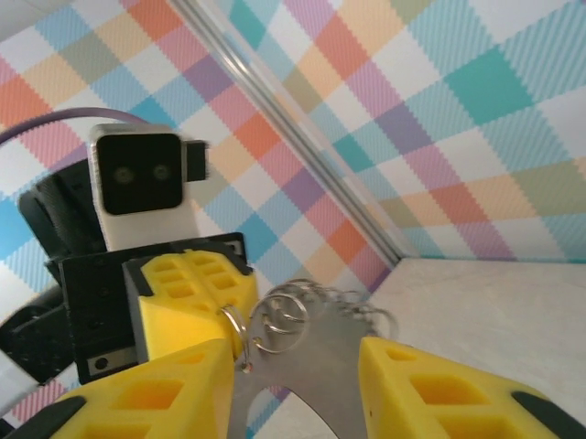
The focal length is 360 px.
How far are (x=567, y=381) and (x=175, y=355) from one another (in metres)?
0.507

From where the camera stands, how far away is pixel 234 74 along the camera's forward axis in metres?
0.853

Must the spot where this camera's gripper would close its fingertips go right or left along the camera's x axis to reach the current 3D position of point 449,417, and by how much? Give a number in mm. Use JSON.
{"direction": "right", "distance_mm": 24}

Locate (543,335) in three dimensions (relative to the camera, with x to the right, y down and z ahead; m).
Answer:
(0.342, 0.154, 0.479)

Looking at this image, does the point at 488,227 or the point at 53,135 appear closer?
the point at 488,227

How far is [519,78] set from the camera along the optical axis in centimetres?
43.1

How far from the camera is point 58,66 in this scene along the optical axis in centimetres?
73.6

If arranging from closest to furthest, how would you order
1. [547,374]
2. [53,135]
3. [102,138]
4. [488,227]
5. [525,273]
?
1. [102,138]
2. [547,374]
3. [525,273]
4. [488,227]
5. [53,135]

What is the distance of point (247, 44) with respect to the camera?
0.792m

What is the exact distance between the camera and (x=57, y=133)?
0.727 m

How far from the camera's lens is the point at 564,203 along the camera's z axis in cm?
50.3

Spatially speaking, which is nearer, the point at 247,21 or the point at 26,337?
the point at 26,337

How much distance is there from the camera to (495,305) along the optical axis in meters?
0.577

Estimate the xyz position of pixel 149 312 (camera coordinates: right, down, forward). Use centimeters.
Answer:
(-5.2, 3.4, 13.5)

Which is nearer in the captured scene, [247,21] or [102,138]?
[102,138]

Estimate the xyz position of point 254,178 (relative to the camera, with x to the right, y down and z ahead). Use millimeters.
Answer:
(-83, -100, 861)

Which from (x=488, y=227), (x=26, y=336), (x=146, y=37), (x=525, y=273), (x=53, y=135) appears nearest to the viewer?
(x=26, y=336)

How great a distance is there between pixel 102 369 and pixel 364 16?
55.2cm

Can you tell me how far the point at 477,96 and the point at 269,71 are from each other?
46.7 cm

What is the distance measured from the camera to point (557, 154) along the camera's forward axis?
463mm

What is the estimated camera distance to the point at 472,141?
1.782 feet

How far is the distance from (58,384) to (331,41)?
0.817 m

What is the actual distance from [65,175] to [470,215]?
25.30 inches

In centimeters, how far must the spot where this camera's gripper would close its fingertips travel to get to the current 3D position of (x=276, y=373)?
4.8

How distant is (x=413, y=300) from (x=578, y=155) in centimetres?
40.1

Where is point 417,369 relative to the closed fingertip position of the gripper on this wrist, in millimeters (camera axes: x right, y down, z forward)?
(25, -5, -21)

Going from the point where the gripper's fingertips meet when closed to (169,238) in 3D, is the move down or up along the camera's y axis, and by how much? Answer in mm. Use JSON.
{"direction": "up", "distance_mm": 25}
